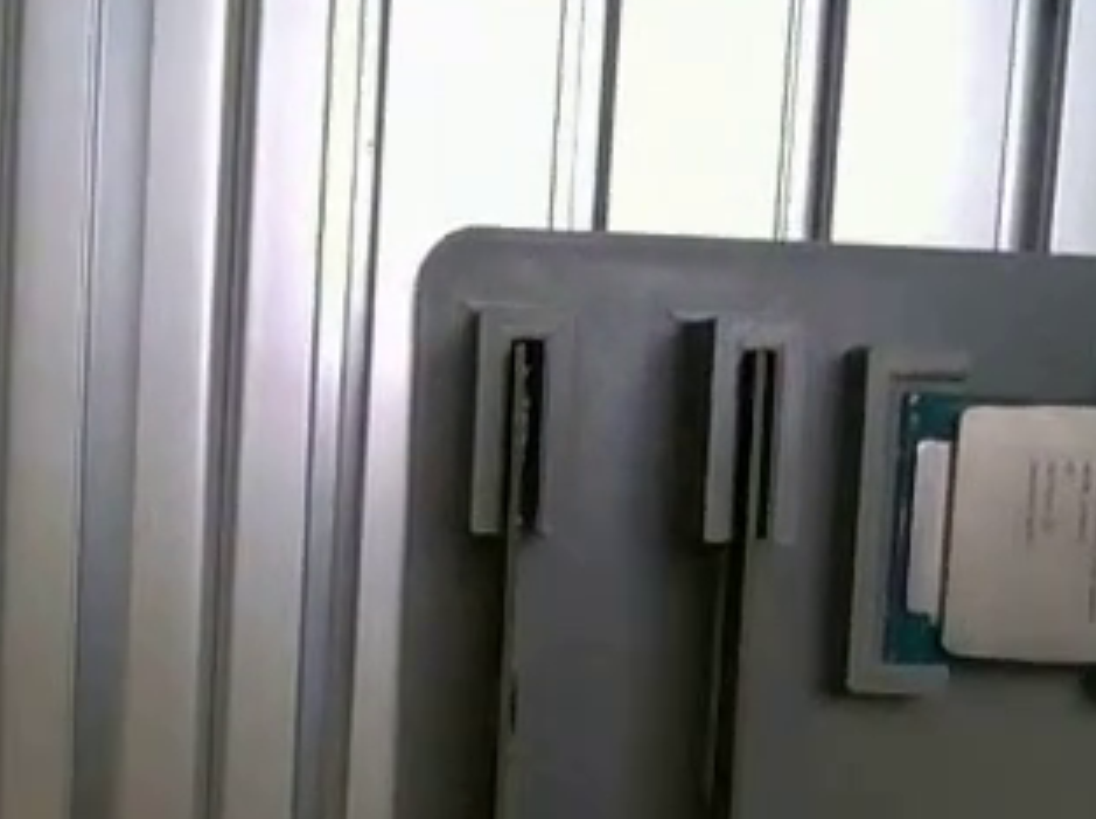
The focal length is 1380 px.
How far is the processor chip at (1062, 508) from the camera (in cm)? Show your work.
True span ~ 4.2 cm
Edge pixels: (1062, 407), (1062, 663)
Span in pixels = 663 - 407 = 256 px
Depth = focal length * true span / span in pixels = 1380 * 4.2 / 256 = 22.6 cm
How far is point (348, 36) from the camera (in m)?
0.235
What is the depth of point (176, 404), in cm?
23.6
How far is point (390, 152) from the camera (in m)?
0.236
